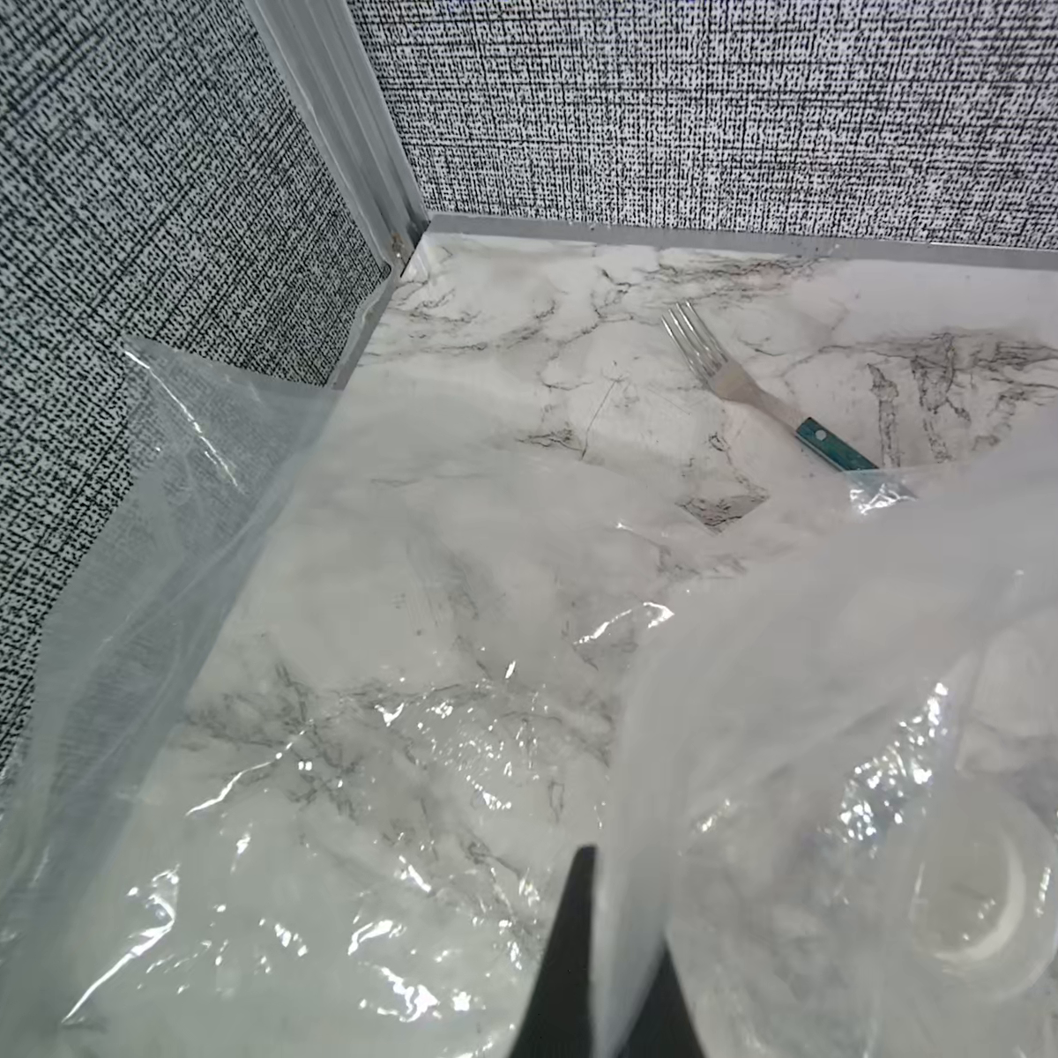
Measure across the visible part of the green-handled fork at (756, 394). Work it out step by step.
Real size ≈ 14.3 cm
Opposite edges: (665, 315), (843, 470)
Size in pixels = √((843 - 665)² + (470 - 315)²) = 236 px
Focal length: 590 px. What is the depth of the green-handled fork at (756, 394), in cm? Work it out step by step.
Distance from the camera = focal length · real size / size in pixels = 590 · 14.3 / 236 = 35.8 cm
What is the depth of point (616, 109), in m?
0.385
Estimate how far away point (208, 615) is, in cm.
32.1
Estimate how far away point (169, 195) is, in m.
0.324
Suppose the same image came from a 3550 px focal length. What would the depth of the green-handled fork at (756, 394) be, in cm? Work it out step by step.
Distance from the camera = focal length · real size / size in pixels = 3550 · 14.3 / 236 = 215.1 cm
